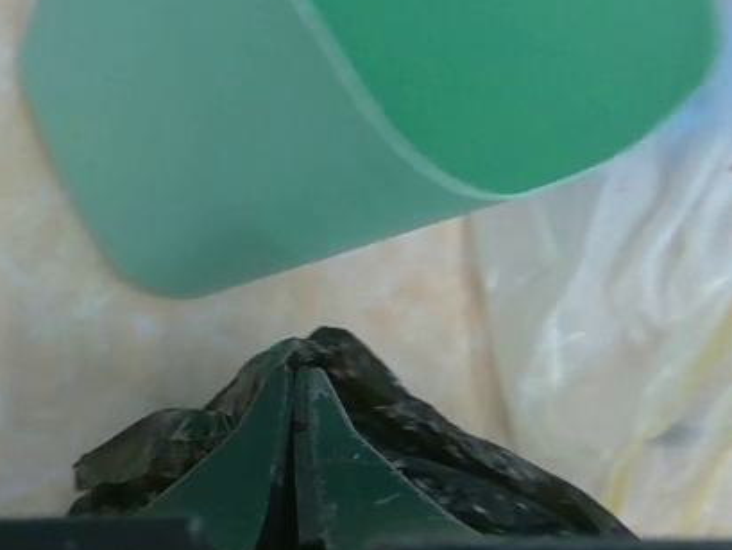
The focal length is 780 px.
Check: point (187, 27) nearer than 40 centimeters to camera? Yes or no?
Yes
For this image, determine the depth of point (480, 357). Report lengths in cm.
56.6 centimeters
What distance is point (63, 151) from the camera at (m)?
0.392 meters
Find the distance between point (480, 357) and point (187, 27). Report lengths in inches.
14.8 inches
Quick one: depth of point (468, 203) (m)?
0.219 meters
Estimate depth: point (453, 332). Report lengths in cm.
55.7 centimeters
